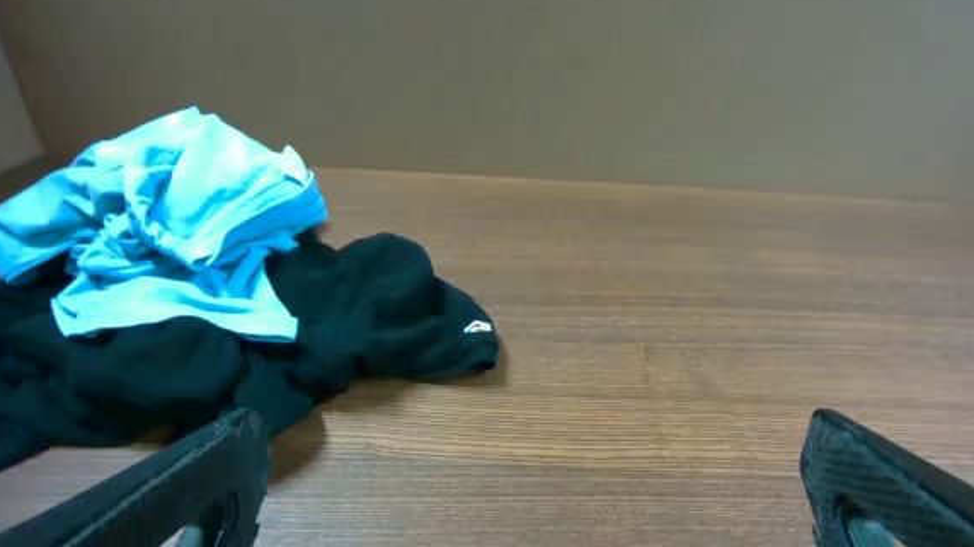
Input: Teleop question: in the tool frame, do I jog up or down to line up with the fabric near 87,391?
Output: down
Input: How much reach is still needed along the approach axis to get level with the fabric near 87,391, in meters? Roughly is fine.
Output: 0.14
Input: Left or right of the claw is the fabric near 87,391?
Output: left
